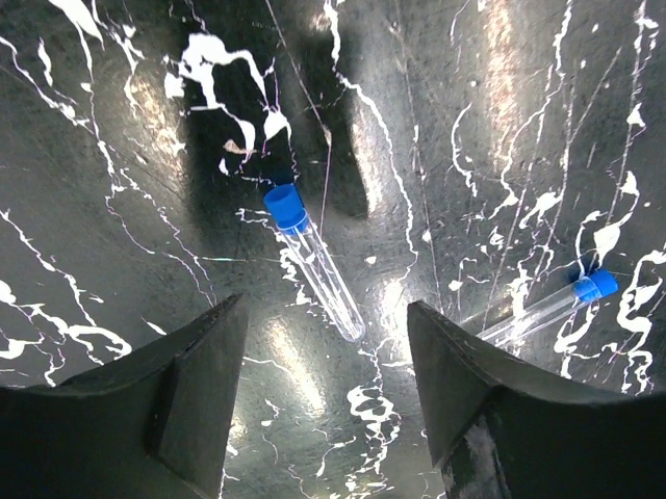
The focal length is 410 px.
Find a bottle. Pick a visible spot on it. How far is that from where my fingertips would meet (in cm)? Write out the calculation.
Where the fingertips would meet: pixel (329, 306), depth ≈ 14.9 cm
Bottle: pixel (283, 202), depth ≈ 14.7 cm
Forward = object depth - fingertip depth = 14.7 - 14.9 = -0.2 cm
Right of the fingertips ≈ -1.6 cm
Down from the fingertips ≈ -3.8 cm
Distance = √(forward² + right² + down²) = √((-0.2)² + (-1.6)² + (-3.8)²) = 4.1 cm
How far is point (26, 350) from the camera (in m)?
0.18
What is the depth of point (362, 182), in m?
0.16
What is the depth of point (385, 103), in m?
0.14
